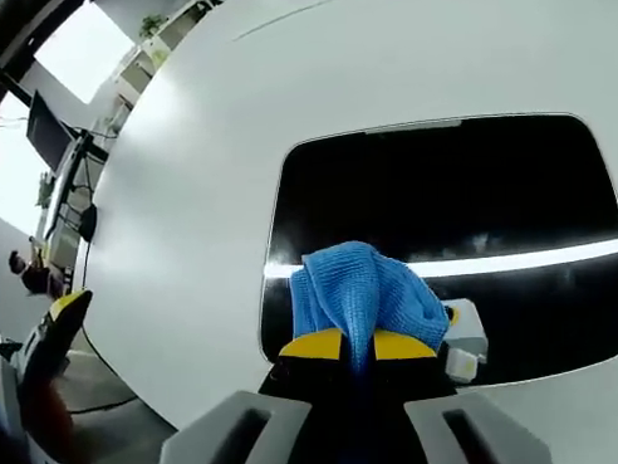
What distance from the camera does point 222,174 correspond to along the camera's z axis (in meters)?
0.242

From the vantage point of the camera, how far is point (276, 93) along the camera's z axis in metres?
0.250

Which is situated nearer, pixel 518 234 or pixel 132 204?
pixel 518 234

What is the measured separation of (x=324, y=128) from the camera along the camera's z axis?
0.198 metres

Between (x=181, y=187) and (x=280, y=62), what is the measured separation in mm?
191

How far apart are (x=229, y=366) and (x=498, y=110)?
267 millimetres

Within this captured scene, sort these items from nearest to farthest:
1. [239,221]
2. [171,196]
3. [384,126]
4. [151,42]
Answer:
[384,126] → [239,221] → [171,196] → [151,42]

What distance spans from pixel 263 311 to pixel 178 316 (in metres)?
0.104

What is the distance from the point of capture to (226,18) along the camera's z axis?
54.4 centimetres

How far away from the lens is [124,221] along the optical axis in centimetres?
33.6

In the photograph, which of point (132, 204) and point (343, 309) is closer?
point (343, 309)

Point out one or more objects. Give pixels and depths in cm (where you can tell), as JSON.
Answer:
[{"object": "white table", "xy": [454, 32], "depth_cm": 17.3}, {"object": "dark rectangular mirror", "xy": [454, 220]}, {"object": "bunched blue cleaning cloth", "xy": [358, 289], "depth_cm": 10.2}]

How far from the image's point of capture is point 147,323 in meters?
0.234

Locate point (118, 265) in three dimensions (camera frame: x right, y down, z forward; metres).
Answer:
(-0.276, 0.054, 0.307)

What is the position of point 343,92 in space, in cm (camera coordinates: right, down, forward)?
(2.8, -12.1, 20.5)

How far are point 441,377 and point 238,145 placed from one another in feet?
0.819

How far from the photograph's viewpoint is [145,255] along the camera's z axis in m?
0.271

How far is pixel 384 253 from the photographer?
14.1cm
